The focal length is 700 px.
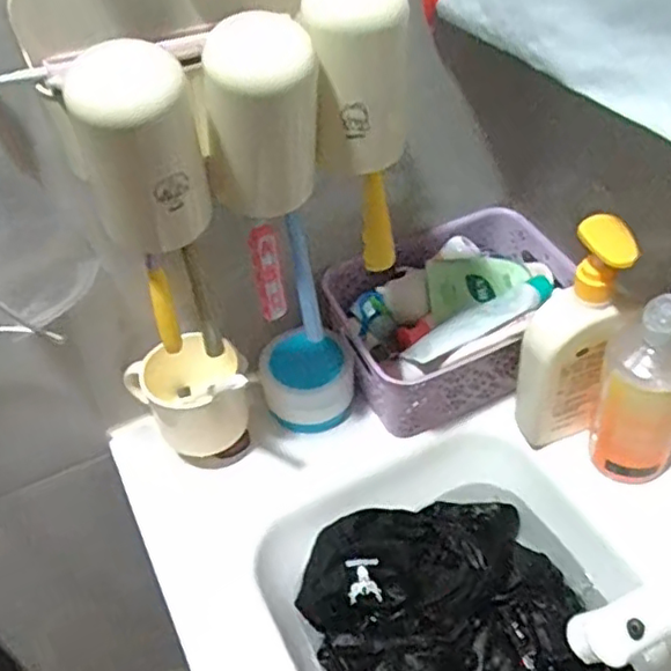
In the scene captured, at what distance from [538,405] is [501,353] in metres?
0.058

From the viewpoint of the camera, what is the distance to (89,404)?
0.655 m

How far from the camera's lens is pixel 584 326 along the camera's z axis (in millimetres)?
555

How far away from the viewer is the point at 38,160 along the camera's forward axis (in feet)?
1.622

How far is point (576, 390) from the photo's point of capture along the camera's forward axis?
2.025ft

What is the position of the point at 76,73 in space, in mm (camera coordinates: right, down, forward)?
(-136, -138, 368)

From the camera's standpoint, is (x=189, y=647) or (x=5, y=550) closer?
(x=5, y=550)

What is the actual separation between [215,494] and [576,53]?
575 millimetres

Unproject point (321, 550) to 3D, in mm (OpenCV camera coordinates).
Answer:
(-13, 194, 632)

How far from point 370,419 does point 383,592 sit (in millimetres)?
165

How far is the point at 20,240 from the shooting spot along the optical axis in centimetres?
50.6

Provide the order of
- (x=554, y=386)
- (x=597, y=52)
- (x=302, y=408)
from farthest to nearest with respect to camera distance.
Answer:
(x=302, y=408)
(x=554, y=386)
(x=597, y=52)

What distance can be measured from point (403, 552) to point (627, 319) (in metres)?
0.279

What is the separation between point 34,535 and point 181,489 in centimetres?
15.7

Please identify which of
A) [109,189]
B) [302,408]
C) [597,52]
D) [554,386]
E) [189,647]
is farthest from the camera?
[189,647]

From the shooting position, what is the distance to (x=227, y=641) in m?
0.849

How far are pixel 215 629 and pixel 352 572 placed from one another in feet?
1.029

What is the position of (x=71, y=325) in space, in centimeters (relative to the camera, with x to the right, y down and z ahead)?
(-21.2, -0.8, 56.0)

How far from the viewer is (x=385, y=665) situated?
1.928ft

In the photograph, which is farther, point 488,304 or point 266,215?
point 488,304

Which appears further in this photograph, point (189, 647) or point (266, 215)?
point (189, 647)

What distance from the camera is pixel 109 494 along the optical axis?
751 mm

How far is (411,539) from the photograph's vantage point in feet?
2.088
